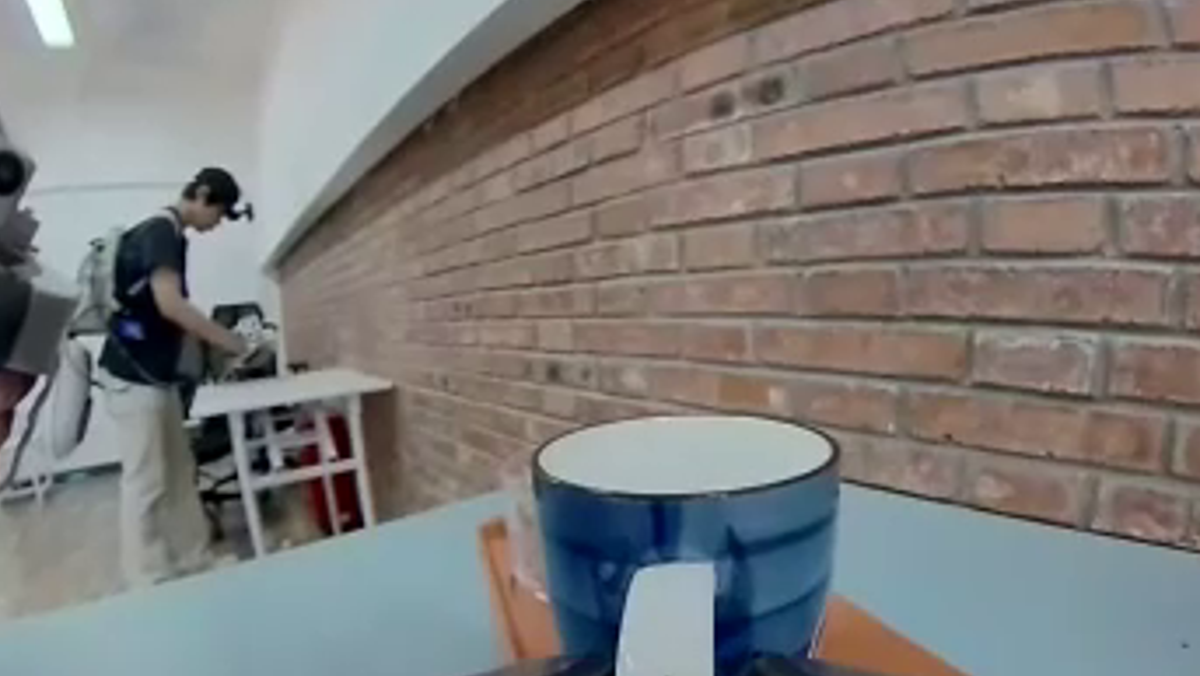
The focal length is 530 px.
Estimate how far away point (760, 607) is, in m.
0.11
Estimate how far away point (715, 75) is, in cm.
59.5
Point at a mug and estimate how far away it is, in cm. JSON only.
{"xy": [683, 527], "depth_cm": 10.9}
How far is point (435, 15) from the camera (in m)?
0.81
